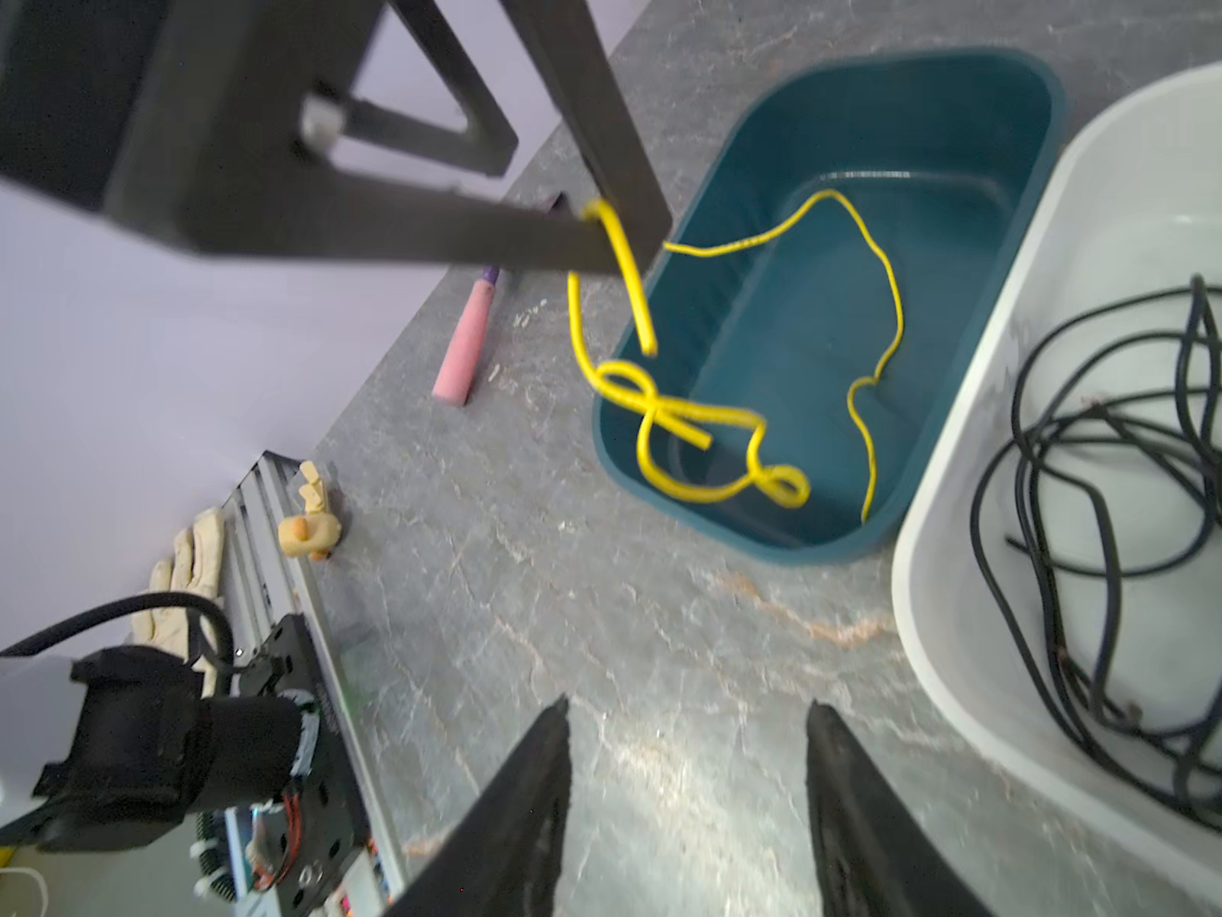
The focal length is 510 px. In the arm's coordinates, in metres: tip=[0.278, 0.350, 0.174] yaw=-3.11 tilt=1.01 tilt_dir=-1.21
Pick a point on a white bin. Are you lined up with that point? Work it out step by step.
White bin: at (961, 444)
Where the gripper would land if lowered vertically: (851, 722)
Gap right in the image ≈ 0.064 m
Gap up in the image ≈ 0.085 m
Image right, in the arm's axes = (cos(yaw), sin(yaw)) = (cos(-3.11), sin(-3.11)) = (-1.000, -0.032)
Image up, in the arm's axes = (-sin(yaw), cos(yaw)) = (0.032, -1.000)
Move = gap right * image right + gap up * image up = 0.064 * (-1.000, -0.032) + 0.085 * (0.032, -1.000) = (-0.061, -0.087) m
New position = tip + move = (0.278, 0.350) + (-0.061, -0.087) = (0.217, 0.263) m
Length of the move = sqrt((-0.061)^2 + (-0.087)^2) = 0.106 m
Lined up (within 0.02 m)? 0.106 >= 0.02, so no
